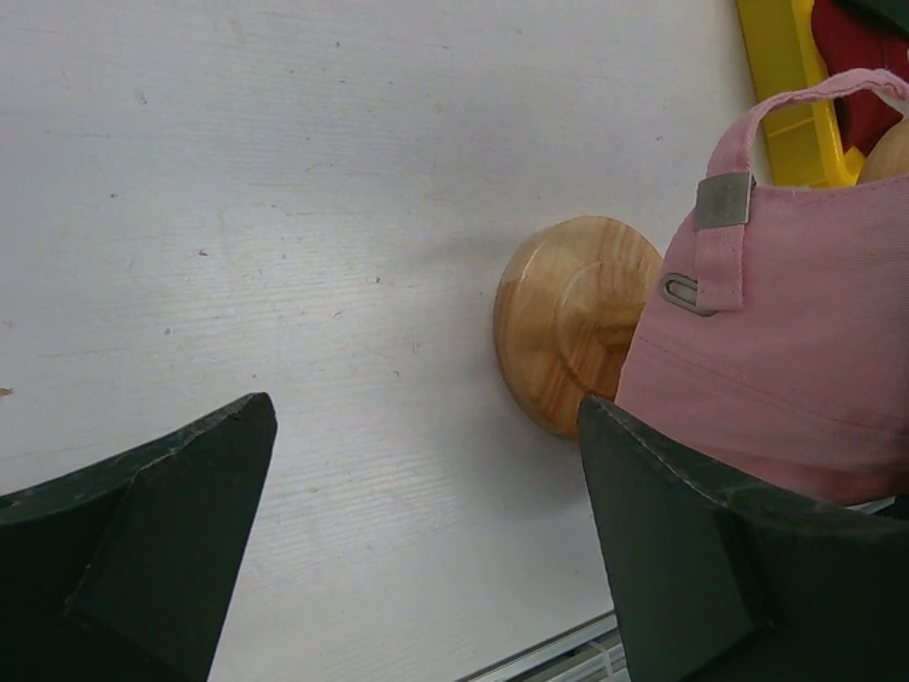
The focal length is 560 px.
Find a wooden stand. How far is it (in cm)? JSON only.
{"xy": [575, 284], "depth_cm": 35.7}
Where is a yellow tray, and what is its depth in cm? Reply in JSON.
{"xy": [806, 155], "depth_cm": 46.4}
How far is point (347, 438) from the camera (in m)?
0.31
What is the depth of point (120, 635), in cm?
8.1
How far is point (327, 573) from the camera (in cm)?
30.2
